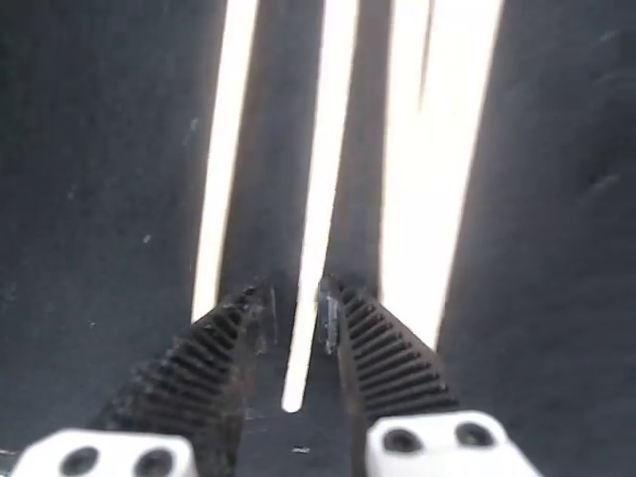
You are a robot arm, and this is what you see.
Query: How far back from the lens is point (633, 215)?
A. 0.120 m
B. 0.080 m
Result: A
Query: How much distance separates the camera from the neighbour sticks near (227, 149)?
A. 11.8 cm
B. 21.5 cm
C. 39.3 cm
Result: A
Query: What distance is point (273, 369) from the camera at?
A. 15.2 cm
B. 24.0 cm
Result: A
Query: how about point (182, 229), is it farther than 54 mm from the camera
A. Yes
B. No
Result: A
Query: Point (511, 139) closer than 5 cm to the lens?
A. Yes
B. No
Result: B
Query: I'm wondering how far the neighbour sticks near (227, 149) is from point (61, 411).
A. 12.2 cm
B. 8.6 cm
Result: A
